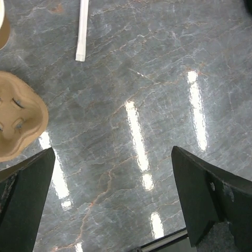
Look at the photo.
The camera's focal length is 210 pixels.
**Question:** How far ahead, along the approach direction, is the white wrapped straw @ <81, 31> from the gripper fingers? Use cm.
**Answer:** 22.8

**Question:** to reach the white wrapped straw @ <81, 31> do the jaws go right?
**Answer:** no

